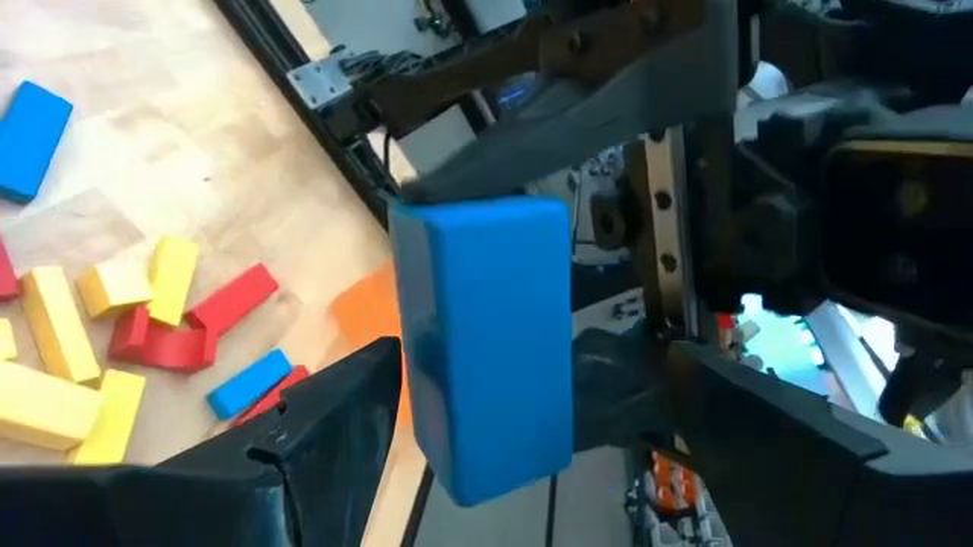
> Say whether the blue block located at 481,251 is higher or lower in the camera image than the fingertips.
The blue block located at 481,251 is higher in the camera image.
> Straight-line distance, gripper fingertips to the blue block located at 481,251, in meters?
0.033 m from the fingertips.
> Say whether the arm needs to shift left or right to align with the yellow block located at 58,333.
Left, no doubt.
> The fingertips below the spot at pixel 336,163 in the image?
Yes.
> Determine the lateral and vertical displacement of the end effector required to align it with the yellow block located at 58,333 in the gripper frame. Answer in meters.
Go 0.278 m left and 0.079 m down.
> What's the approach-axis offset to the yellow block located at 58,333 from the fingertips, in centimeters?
17.4 cm from the fingertips.
